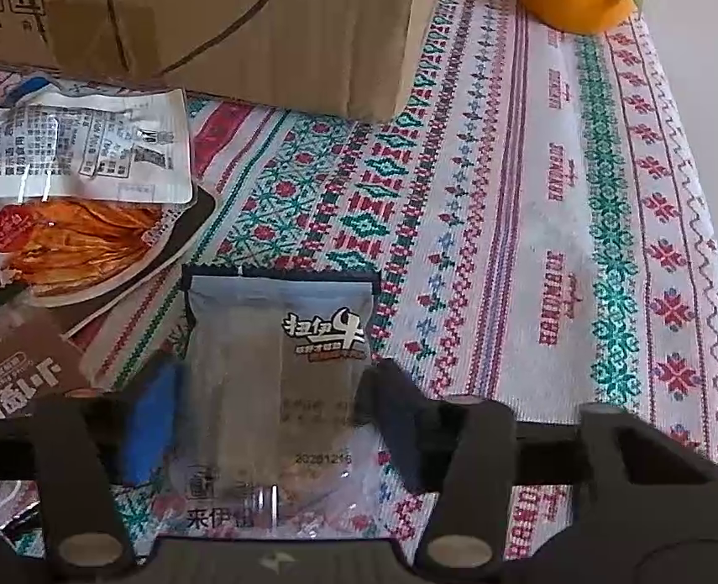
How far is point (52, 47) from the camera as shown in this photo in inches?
9.27

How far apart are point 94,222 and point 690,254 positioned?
227 millimetres

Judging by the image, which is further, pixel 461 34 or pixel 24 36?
pixel 461 34

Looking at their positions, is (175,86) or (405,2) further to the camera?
(175,86)

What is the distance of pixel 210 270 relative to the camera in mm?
152

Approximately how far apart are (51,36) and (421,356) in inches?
8.02

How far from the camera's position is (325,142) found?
0.800 ft

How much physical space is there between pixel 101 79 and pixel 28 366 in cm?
14.9

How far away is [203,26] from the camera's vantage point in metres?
0.216

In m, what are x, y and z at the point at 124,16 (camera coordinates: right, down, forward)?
(-0.091, -0.108, 0.217)

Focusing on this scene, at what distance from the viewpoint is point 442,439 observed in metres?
0.099

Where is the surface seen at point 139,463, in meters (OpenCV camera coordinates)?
(-0.034, 0.028, 0.093)

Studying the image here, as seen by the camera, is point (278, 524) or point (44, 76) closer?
point (278, 524)

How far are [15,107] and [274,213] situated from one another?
9.9 cm

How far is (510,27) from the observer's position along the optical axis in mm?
340

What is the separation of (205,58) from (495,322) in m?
0.148

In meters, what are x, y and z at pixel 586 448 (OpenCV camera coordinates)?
(0.033, 0.023, 0.085)

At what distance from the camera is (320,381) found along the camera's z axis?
141mm

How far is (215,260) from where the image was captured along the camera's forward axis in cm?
19.7

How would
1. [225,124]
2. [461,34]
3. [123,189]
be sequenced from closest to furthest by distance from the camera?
[123,189] → [225,124] → [461,34]

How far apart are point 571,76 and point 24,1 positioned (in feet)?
0.909

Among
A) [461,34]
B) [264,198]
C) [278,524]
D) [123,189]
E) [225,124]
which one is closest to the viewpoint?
[278,524]

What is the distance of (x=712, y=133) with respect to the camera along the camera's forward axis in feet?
1.542
